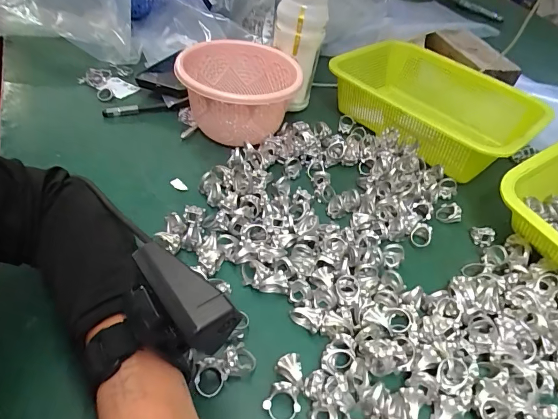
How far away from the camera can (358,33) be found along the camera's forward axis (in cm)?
75.3

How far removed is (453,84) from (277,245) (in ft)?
1.592

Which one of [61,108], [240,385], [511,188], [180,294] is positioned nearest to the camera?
[180,294]

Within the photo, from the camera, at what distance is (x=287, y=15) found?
1.584 feet

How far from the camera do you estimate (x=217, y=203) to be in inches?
15.81

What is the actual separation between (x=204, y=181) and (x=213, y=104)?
8.5cm

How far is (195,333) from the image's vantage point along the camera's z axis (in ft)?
0.636

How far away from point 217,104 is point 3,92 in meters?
0.301

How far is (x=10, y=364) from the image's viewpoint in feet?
0.903

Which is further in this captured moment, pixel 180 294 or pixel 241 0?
pixel 241 0

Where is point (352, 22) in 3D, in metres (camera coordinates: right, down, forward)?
(0.134, -0.342, 0.716)

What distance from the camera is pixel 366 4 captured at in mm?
674

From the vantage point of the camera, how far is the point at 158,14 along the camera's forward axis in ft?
2.260

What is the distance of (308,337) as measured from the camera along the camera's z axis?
320 mm

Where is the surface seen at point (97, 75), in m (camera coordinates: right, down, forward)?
(-0.253, -0.187, 0.544)

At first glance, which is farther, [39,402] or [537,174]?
[537,174]

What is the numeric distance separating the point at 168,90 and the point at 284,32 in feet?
0.561

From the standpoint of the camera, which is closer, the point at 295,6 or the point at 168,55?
the point at 295,6

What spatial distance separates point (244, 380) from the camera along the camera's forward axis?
0.292m

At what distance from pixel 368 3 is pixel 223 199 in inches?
19.17

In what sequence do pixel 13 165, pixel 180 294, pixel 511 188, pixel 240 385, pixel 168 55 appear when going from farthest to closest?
pixel 168 55 > pixel 511 188 > pixel 240 385 > pixel 13 165 > pixel 180 294

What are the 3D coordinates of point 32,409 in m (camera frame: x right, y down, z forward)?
(-0.162, 0.132, 0.257)

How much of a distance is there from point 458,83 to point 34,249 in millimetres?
659
